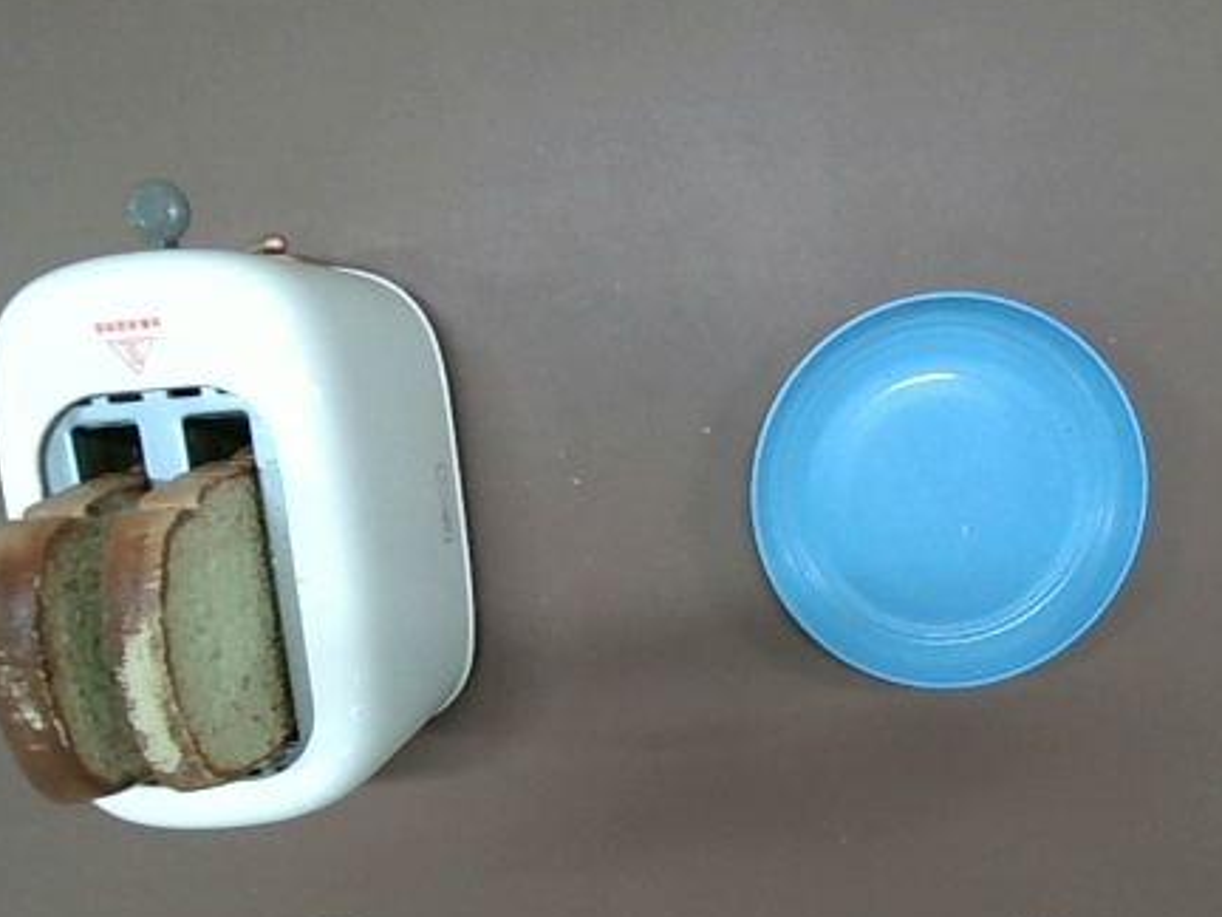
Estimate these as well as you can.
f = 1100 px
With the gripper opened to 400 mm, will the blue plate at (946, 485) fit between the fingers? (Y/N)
Y
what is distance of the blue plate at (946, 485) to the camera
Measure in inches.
22.2 in
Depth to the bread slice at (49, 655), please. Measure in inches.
13.7 in
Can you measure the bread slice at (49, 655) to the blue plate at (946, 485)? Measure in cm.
39.4 cm
